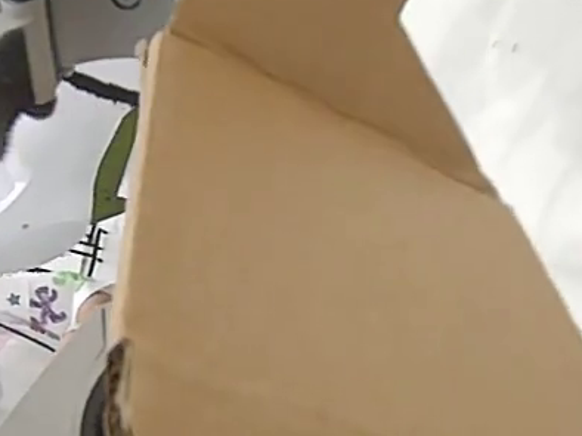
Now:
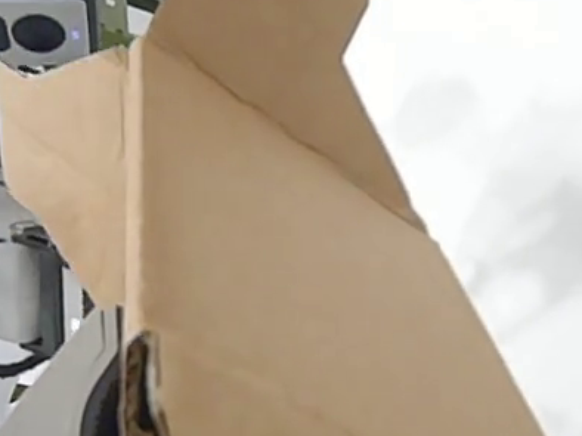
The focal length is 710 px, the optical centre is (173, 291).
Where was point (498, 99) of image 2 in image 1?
out of view
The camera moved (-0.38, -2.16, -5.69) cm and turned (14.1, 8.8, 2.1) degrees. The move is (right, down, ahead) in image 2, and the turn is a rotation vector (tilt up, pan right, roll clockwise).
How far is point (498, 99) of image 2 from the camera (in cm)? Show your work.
In image 1: out of view, so can't triangulate
Depth ≈ 36.1 cm
